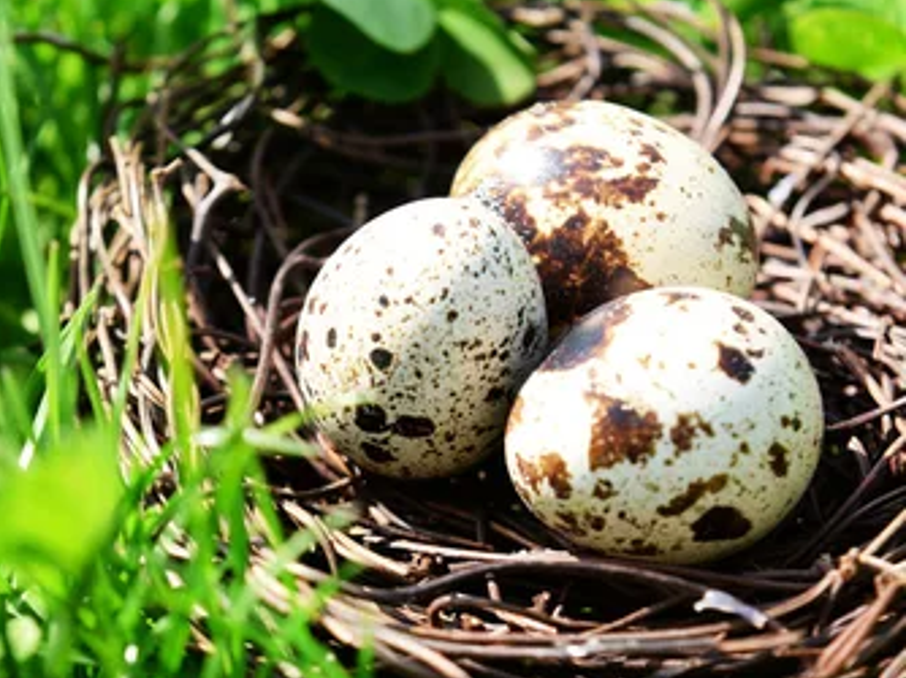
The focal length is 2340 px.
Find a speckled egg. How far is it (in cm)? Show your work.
Pixel: (668, 427)
Opposite edges: (508, 467), (817, 389)
Apparent span = √((817 - 508)² + (467 - 389)²) = 319 px
True span ≈ 3.3 cm
Depth = focal length · true span / apparent span = 2340 · 3.3 / 319 = 24.2 cm
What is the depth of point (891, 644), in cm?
22.6
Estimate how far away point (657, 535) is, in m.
0.243
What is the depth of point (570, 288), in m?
0.272
